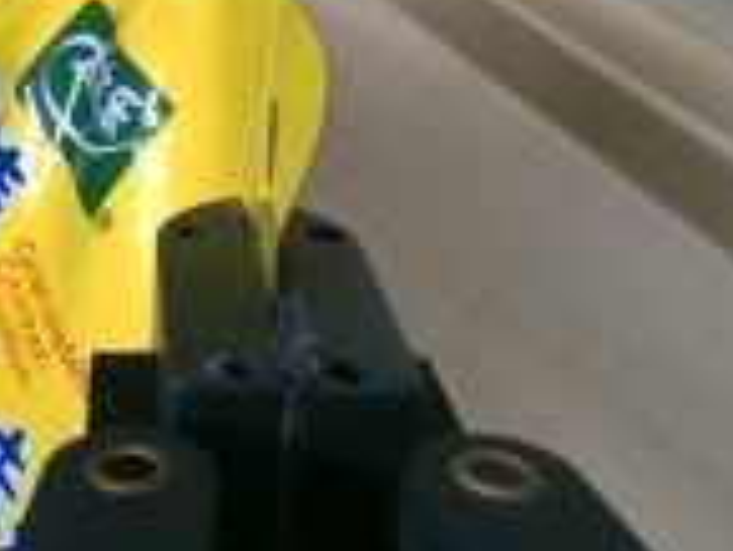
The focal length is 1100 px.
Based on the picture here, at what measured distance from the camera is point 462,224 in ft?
0.735

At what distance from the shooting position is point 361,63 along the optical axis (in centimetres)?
25.2

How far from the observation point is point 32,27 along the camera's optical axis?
0.141m

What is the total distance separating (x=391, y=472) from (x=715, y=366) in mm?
126

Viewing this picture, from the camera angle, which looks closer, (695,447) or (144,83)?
(144,83)

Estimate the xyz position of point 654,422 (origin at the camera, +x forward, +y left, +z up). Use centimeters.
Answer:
(19.4, -4.5, -2.3)

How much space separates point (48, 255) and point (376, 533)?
6.5 centimetres

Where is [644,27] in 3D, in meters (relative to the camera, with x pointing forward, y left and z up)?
(0.228, -0.053, 0.049)

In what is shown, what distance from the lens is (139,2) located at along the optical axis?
12.1 cm

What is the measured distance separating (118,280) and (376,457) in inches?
1.87

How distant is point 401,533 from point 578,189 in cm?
15.3

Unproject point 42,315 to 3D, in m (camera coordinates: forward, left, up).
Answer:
(0.128, 0.039, -0.005)

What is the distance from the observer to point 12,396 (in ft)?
0.435

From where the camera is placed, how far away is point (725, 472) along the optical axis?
0.187m

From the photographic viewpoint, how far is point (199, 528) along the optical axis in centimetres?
6.5

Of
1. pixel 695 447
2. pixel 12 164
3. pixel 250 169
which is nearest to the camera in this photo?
pixel 250 169

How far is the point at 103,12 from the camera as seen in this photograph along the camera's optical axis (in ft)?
0.414

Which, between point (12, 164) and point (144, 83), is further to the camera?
point (12, 164)

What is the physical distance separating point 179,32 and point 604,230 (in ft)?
0.389

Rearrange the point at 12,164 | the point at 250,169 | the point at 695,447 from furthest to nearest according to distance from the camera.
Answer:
1. the point at 695,447
2. the point at 12,164
3. the point at 250,169

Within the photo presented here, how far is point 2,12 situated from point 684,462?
0.128 m

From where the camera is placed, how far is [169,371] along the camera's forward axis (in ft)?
0.257
